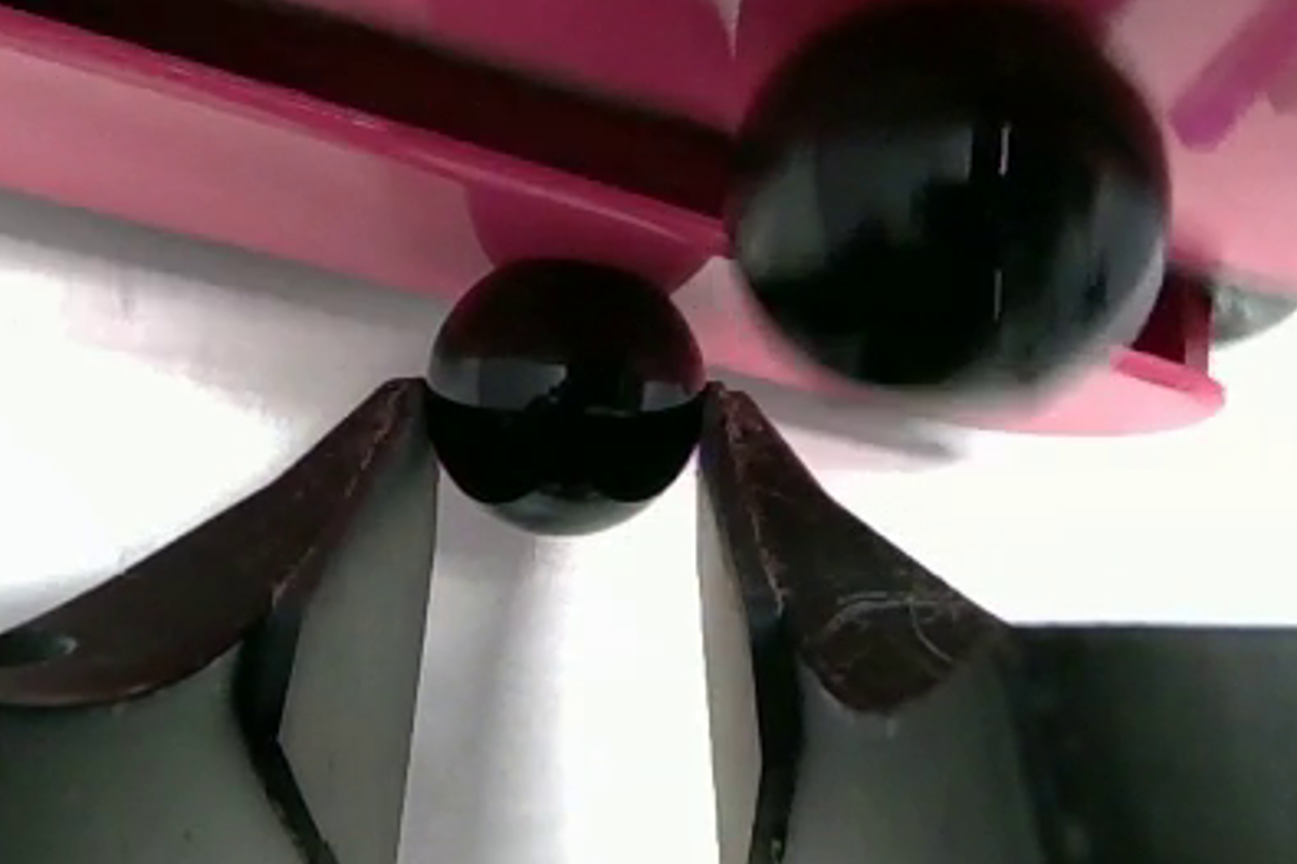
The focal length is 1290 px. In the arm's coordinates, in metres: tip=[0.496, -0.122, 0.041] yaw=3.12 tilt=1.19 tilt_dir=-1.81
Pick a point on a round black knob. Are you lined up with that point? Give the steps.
Round black knob: at (566, 366)
Where the gripper would land if it went straight down: (566, 416)
Gap right in the image ≈ -0.009 m
Gap up in the image ≈ 0.003 m
Image right, in the arm's axes = (cos(yaw), sin(yaw)) = (cos(3.12), sin(3.12)) = (-1.000, 0.022)
Image up, in the arm's axes = (-sin(yaw), cos(yaw)) = (-0.022, -1.000)
Move = gap right * image right + gap up * image up = -0.009 * (-1.000, 0.022) + 0.003 * (-0.022, -1.000) = (0.009, -0.003) m
Goal = tip + move = (0.496, -0.122) + (0.009, -0.003) = (0.505, -0.125) m
Length of the move = sqrt(0.009^2 + (-0.003)^2) = 0.009 m
Lined up (within 0.02 m)? 0.009 < 0.02, so yes
